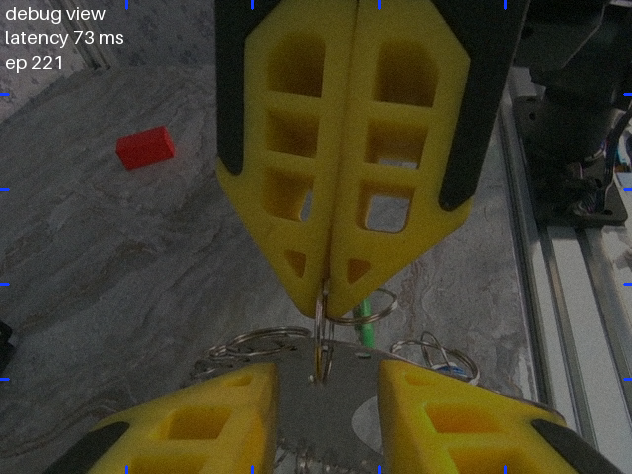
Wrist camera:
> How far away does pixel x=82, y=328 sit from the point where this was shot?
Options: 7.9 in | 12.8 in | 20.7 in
12.8 in
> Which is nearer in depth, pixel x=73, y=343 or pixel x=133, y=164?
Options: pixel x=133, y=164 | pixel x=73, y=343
pixel x=73, y=343
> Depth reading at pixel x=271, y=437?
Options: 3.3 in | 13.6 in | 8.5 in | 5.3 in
3.3 in
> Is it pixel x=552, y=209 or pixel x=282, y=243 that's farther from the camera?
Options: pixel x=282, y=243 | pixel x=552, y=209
pixel x=552, y=209
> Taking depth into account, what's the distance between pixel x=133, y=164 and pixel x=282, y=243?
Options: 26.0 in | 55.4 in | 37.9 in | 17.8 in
17.8 in
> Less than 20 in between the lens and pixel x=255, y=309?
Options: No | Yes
Yes
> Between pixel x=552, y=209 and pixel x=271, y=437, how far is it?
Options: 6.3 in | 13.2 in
13.2 in
